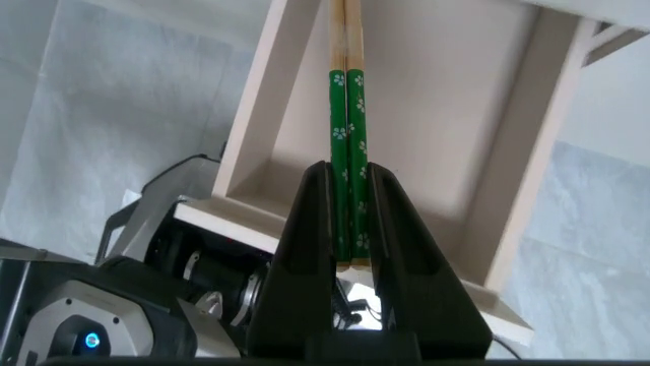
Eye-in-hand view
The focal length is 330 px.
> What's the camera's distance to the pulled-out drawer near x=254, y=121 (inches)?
17.1 in
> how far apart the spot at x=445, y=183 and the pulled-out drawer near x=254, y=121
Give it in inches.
12.4 in
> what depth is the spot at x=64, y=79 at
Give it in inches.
40.7 in
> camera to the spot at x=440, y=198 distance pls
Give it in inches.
21.1 in
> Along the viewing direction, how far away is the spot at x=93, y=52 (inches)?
40.0 in
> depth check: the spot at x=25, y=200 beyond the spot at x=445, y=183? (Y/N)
Y
